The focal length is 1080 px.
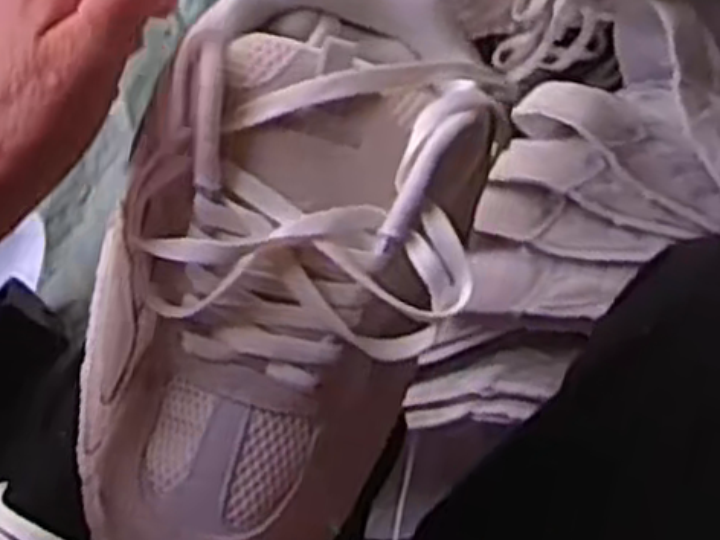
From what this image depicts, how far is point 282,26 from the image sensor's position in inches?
16.37

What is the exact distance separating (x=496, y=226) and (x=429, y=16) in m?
0.352

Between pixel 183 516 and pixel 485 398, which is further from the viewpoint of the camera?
pixel 485 398

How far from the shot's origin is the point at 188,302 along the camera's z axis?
0.380 metres

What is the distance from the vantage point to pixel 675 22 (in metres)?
0.769

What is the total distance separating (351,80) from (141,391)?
5.49 inches

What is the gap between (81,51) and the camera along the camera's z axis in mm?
341

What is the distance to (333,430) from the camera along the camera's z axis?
1.362 feet

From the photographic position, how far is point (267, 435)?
1.271ft

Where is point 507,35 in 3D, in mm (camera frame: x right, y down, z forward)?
(118, -190, 893)

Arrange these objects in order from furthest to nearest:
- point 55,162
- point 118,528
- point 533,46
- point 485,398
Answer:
point 533,46 → point 485,398 → point 118,528 → point 55,162

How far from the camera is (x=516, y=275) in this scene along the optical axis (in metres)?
0.743

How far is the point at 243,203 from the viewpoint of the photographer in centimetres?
37.1

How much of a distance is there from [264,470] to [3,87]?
0.527ft

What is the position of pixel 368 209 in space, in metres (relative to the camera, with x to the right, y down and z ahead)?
(0.003, -0.021, 0.374)

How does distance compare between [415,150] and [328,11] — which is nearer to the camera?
[415,150]

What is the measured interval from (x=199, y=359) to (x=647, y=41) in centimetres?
54.9

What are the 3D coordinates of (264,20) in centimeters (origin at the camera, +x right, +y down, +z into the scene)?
(-3.6, -9.4, 40.9)

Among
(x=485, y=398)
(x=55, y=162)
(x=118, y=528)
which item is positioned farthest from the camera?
(x=485, y=398)

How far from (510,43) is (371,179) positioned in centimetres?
55.4

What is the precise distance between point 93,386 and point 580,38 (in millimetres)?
532

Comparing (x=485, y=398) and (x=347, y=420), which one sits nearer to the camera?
(x=347, y=420)

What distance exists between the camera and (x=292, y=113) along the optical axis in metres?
0.372
